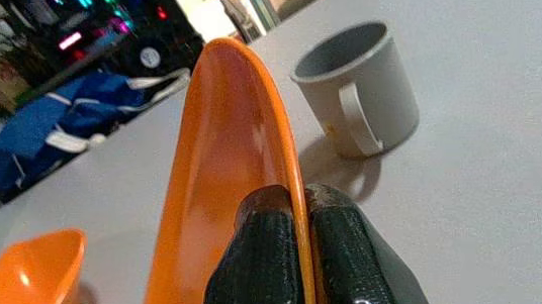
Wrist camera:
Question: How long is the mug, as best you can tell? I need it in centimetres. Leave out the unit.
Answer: 10.3

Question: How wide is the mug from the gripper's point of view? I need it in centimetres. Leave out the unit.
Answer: 7.3

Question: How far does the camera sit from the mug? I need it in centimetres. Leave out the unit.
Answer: 27.2

